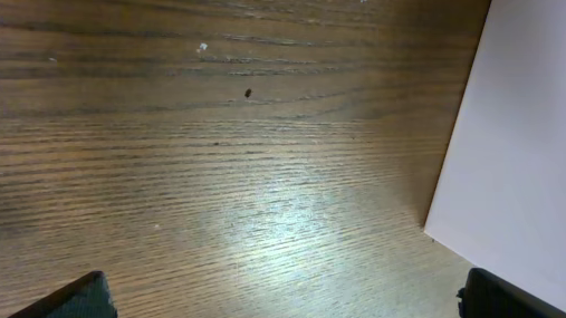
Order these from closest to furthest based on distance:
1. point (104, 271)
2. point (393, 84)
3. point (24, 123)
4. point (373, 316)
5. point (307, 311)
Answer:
point (24, 123) < point (104, 271) < point (393, 84) < point (307, 311) < point (373, 316)

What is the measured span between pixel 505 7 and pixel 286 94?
117mm

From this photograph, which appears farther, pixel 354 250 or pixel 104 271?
pixel 354 250

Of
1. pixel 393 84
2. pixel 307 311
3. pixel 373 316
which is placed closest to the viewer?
pixel 393 84

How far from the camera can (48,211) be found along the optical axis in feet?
0.338

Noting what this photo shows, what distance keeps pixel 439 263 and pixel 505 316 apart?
0.180 meters

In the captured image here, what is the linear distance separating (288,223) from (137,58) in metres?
0.088

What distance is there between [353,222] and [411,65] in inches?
3.06

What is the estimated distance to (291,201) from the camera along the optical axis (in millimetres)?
150

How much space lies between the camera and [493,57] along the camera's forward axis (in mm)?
169

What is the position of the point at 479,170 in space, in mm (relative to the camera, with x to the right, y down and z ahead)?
(98, 6, 178)

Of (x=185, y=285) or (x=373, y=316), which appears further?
(x=373, y=316)

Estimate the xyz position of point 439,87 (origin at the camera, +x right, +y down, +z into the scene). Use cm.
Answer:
(7.6, -3.5, 17.3)

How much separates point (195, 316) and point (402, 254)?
0.125 metres

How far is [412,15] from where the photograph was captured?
14.7 centimetres

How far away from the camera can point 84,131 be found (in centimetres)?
10.0

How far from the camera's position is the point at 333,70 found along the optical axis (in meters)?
0.137

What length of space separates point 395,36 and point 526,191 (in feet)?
0.301

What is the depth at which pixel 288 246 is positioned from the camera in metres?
0.159

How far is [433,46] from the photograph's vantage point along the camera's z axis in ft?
0.528

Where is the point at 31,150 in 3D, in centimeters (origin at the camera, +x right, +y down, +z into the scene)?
(-6.6, -0.2, 9.6)

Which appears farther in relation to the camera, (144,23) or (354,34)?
(354,34)

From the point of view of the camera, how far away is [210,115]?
0.387 ft
